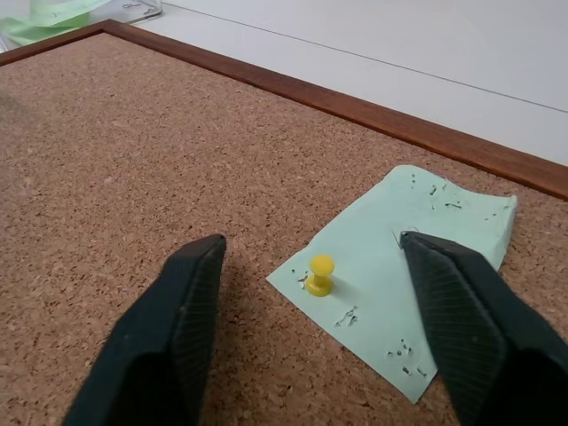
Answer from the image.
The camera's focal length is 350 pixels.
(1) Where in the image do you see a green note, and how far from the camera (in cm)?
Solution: 401,275, 10.3 centimeters
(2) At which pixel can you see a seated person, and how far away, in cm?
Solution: I don't see a seated person.
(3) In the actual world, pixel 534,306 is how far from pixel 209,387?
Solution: approximately 8.9 centimeters
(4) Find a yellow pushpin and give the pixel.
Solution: 319,273
